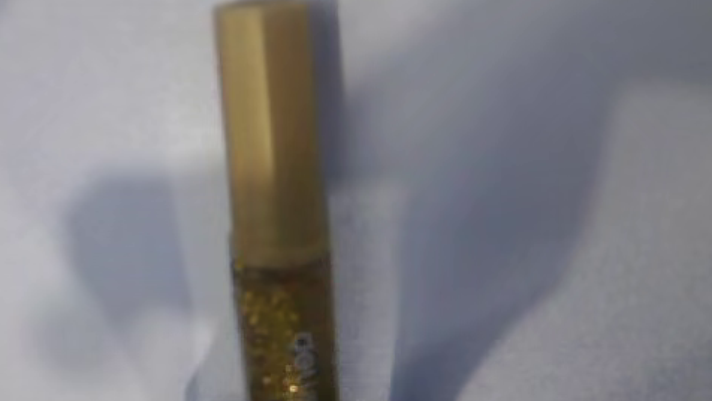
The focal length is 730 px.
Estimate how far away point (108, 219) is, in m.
0.11
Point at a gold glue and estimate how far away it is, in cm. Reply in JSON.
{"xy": [281, 226], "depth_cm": 9.3}
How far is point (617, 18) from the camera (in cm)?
8.9
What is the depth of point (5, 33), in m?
0.10
